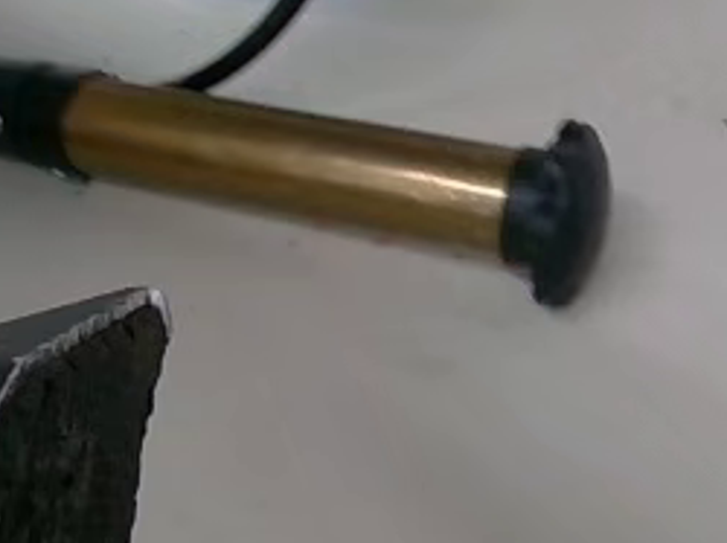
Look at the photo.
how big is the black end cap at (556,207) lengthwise Approximately 0.046 metres
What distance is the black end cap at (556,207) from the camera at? Approximately 0.278 metres
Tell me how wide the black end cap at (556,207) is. Approximately 0.025 metres
